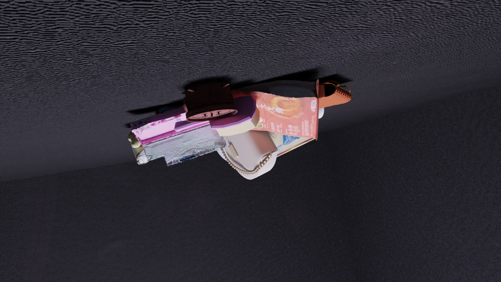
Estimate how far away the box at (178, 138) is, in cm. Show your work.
Opposite edges: (138, 163), (221, 136)
Actual size ≈ 24.2 cm
Size in pixels = √((221 - 138)² + (163 - 136)²) = 87 px
Focal length ≈ 360 px
Distance = focal length · actual size / size in pixels = 360 · 24.2 / 87 = 100.1 cm
